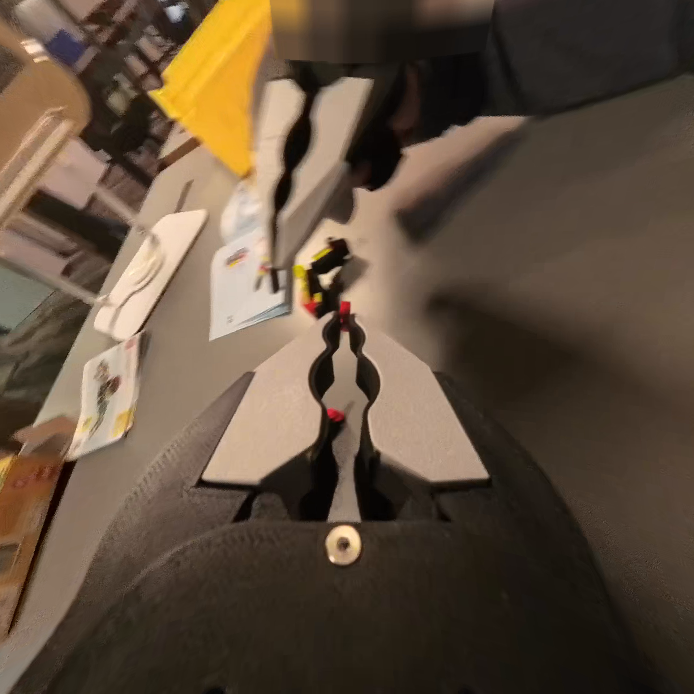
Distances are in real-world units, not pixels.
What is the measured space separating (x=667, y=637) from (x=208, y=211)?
1.860ft

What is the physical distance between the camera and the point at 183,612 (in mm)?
43

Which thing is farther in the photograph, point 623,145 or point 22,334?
point 22,334

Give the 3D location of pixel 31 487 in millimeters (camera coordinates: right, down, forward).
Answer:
(-333, 149, 307)

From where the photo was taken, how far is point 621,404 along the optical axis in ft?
0.442

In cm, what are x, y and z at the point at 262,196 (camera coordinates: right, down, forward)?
(-4.6, -8.3, 16.1)

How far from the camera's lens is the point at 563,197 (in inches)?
7.39

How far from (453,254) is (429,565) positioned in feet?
0.662

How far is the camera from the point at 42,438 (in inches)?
12.62

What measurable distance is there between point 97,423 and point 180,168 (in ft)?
1.748

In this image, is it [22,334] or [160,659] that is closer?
[160,659]

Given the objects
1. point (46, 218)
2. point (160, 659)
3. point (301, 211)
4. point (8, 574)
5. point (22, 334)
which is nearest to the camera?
point (160, 659)

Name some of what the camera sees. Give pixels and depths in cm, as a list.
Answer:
- open white instruction booklet (240, 300): 30.3 cm

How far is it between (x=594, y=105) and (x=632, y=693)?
0.309 m

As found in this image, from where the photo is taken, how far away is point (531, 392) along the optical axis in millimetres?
153

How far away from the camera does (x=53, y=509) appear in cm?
31.7

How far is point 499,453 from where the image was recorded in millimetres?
70

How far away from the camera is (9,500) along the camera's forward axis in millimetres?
292
